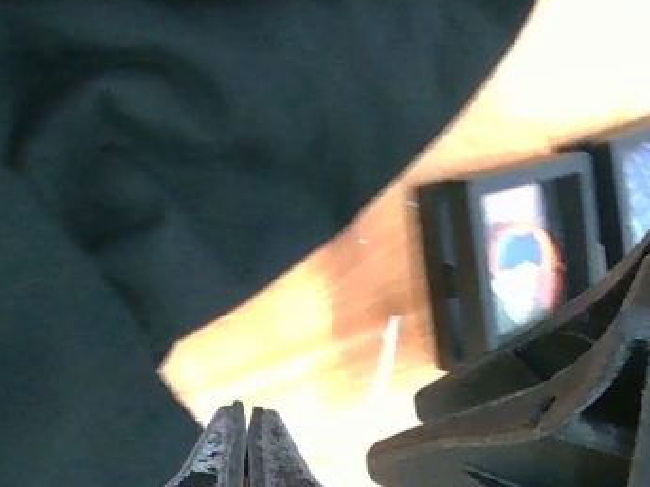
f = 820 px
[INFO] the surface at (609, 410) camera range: 17.1 cm
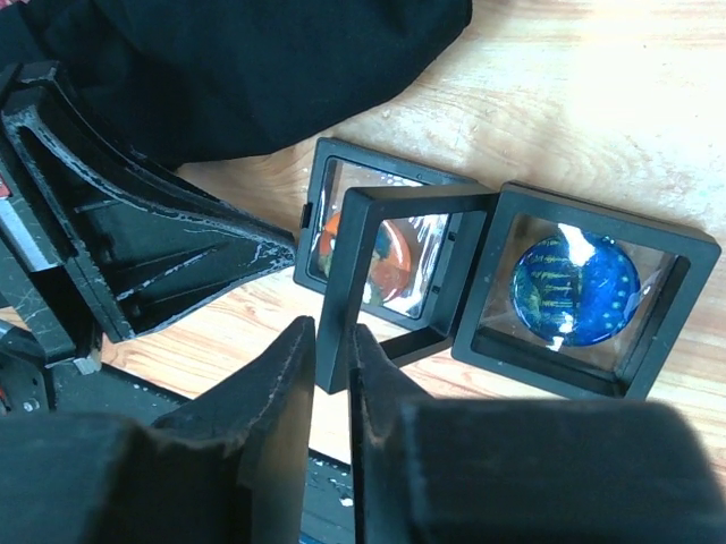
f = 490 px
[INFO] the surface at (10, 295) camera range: 15.6 cm
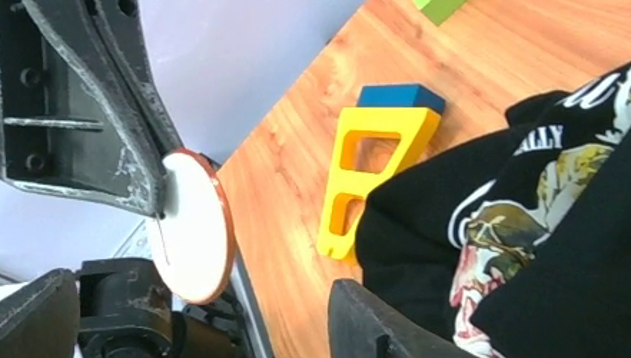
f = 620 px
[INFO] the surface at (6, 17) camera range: 19.7 cm
